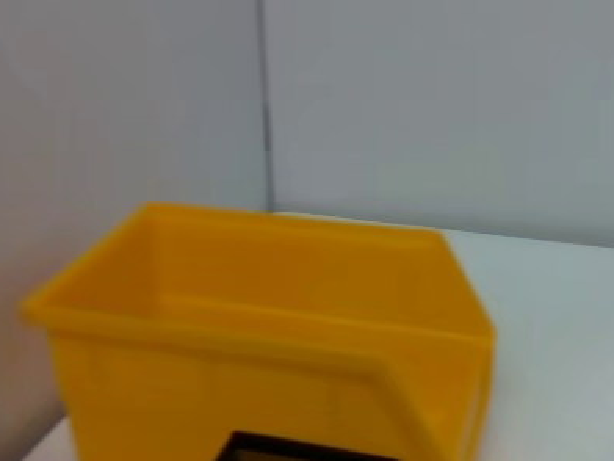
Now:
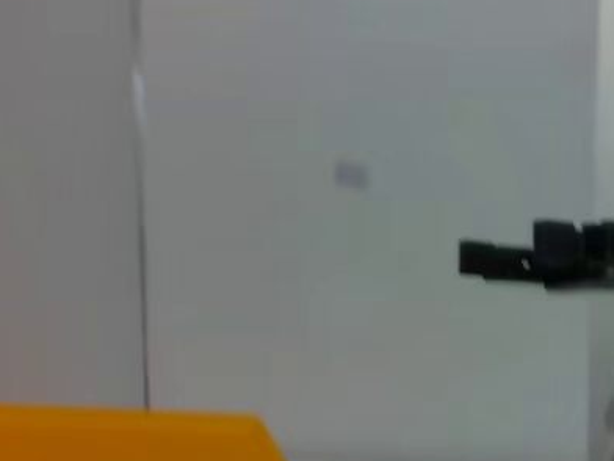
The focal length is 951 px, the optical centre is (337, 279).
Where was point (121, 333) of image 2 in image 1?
[244, 92]
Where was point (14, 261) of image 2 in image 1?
[150, 30]
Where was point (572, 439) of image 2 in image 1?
out of view
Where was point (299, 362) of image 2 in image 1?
[432, 127]
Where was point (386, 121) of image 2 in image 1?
out of view
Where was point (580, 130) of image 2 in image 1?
out of view
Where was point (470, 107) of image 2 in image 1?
out of view
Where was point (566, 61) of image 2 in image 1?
out of view
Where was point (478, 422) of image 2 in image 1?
out of view
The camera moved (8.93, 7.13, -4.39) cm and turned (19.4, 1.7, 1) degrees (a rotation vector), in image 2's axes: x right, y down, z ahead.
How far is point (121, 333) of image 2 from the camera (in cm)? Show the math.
Same point in image 1: (244, 92)
Lens distortion: small
With the camera's turn undone = (244, 92) rotated by (-19.4, -1.7, -1) degrees = (216, 419)
Parallax in x = 216 − 121 = 95 px
Pixels from centre = 216 − 337 = -121 px
Depth = (focal length × move right − pixels from centre × move ahead) / parallax = (951 × 8.93 − (-121) × (-4.39)) / 95 = (8492.43 − 531.19) / 95 = 7961.24 / 95 = 83.8 cm
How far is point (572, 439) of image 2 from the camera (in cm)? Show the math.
Same point in image 1: out of view, so can't triangulate
Depth ≈ 80.6 cm
